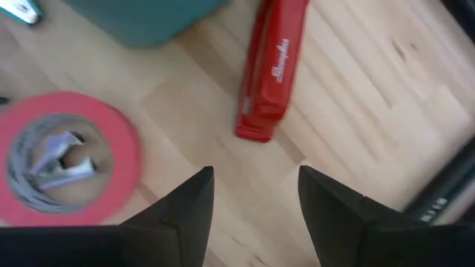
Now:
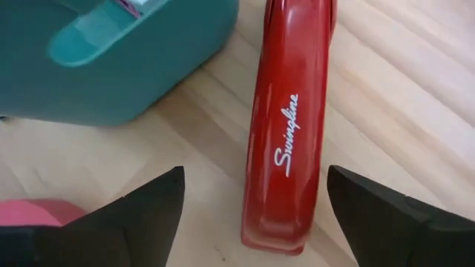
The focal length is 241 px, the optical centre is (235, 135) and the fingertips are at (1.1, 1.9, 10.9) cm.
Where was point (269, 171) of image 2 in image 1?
[267, 78]
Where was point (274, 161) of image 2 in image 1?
[271, 73]
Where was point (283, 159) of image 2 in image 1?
[277, 73]
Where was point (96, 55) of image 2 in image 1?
out of view
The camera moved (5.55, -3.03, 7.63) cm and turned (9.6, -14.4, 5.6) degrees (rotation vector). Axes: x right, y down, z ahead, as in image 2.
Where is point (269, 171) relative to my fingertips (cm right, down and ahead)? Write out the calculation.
In image 1: (267, 78)
Lens distortion: small
Corrected for the turn = (267, 78) rotated by (-9.6, 14.4, -5.6) degrees = (326, 111)
Disparity in y = 111 - 171 = -60 px
Pixels from centre = 111 - 135 = -24 px
Depth = (focal length × move down - pixels from centre × move ahead) / disparity = (241 × (-3.03) - (-24) × 7.63) / (-60) = (-730.23 - (-183.12)) / (-60) = -547.11 / (-60) = 9.1 cm
Right of the camera = (x - centre x) × depth / focal length = (269 - 235) × 9.1 / 241 = 1.3 cm
Down from the camera = (y - centre y) × depth / focal length = (171 - 135) × 9.1 / 241 = 1.4 cm
From the fingertips = (right, down, depth) - fingertips = (1.3, 1.4, 9.1) - (1.1, 1.9, 10.9) = (0.2, -0.5, -1.8) cm
If I closed now, would that point be between the fingertips? maybe
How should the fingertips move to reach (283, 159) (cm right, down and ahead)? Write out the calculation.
In image 1: (277, 73)
Lens distortion: small
Corrected for the turn = (277, 73) rotated by (-9.6, 14.4, -5.6) degrees = (337, 105)
Disparity in x = 337 - 283 = 54 px
Pixels from centre = 337 - 235 = 102 px
Depth = (focal length × move right - pixels from centre × move ahead) / disparity = (241 × 5.55 - 102 × 7.63) / 54 = (1337.55 - 778.26) / 54 = 559.29 / 54 = 10.4 cm
Right of the camera = (x - centre x) × depth / focal length = (283 - 235) × 10.4 / 241 = 2.1 cm
Down from the camera = (y - centre y) × depth / focal length = (159 - 135) × 10.4 / 241 = 1.0 cm
From the fingertips = (right, down, depth) - fingertips = (2.1, 1.0, 10.4) - (1.1, 1.9, 10.9) = (1.0, -0.9, -0.5) cm
If I closed now, would that point be between the fingertips? yes
